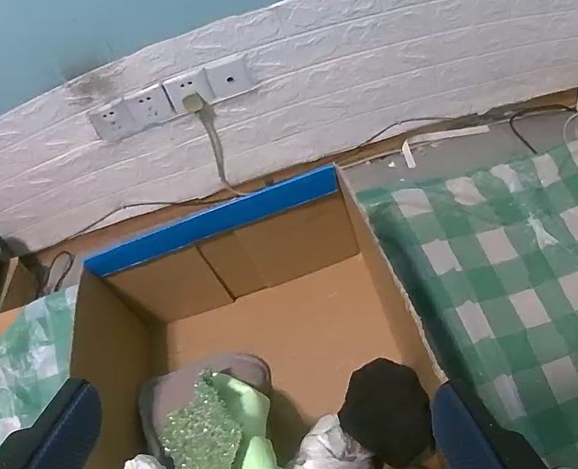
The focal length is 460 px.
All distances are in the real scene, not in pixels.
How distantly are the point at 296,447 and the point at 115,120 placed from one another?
774mm

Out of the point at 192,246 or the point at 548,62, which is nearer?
the point at 192,246

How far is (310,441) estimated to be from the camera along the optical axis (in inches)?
10.86

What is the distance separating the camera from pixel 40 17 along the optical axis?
68.1 cm

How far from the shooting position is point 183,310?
1.371 ft

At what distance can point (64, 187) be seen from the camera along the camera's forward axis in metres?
0.968

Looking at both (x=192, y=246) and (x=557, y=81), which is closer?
(x=192, y=246)

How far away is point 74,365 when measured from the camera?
0.954 ft

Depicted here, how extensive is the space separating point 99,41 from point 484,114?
0.864 m

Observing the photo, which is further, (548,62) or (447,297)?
(548,62)

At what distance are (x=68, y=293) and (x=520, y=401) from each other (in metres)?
0.456

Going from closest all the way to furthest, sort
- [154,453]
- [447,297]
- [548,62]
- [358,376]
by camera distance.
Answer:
1. [358,376]
2. [154,453]
3. [447,297]
4. [548,62]

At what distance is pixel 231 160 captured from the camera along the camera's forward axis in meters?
1.007

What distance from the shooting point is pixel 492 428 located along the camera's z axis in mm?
86

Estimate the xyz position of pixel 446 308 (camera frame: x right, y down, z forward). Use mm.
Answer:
(127, 58, 349)

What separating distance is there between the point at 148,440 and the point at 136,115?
0.719 m

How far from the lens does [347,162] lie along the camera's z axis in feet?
3.419

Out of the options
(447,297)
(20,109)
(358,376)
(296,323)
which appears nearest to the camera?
(358,376)

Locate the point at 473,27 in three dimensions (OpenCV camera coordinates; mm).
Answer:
(392, -439, 845)

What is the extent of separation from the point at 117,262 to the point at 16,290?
2.577 ft

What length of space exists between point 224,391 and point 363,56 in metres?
0.755

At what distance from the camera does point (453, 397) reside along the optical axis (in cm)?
10.1

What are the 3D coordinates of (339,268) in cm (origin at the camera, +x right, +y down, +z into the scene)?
(4.6, 3.0, 41.2)
